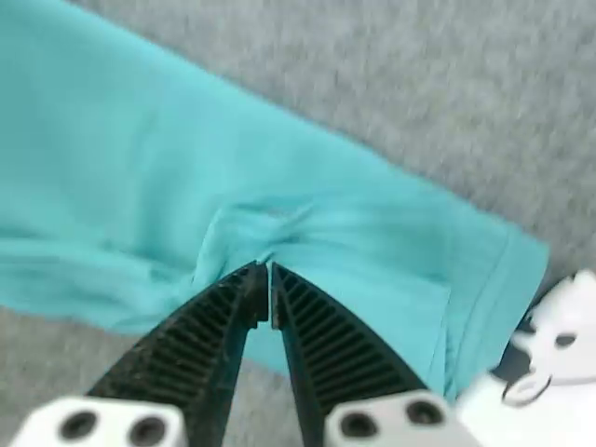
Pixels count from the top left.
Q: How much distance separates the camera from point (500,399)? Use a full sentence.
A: The camera is separated from point (500,399) by 21.4cm.
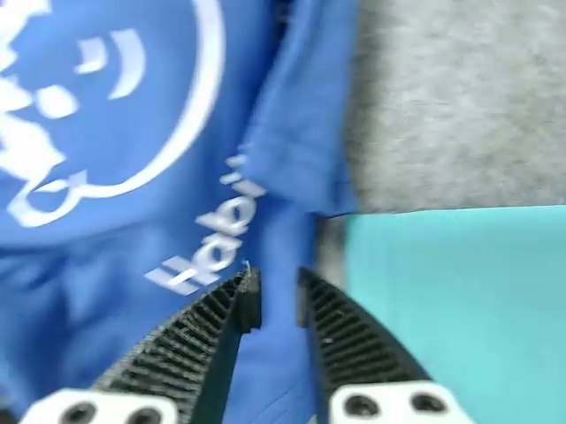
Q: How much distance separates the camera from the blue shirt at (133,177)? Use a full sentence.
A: The camera is separated from the blue shirt at (133,177) by 12.8cm.
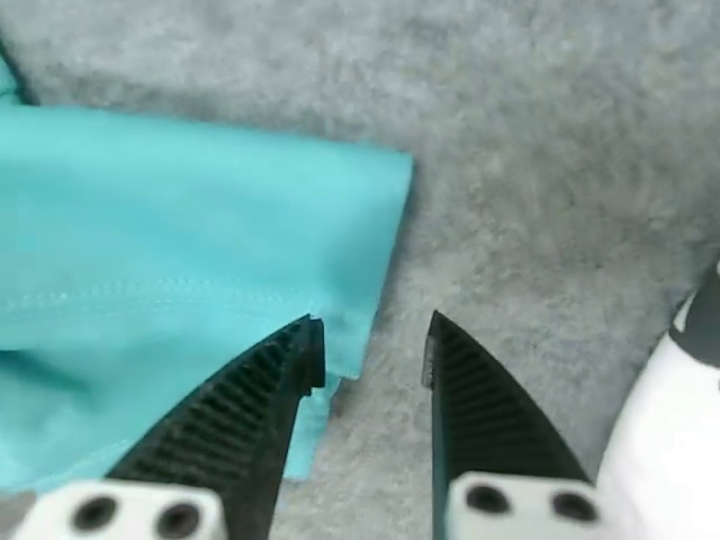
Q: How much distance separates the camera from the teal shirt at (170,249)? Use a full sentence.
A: The camera is separated from the teal shirt at (170,249) by 12.4cm.
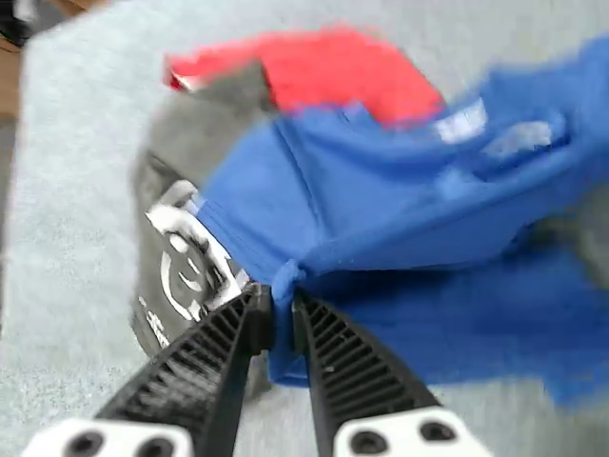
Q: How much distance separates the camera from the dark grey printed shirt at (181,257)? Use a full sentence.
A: The camera is separated from the dark grey printed shirt at (181,257) by 33.6cm.
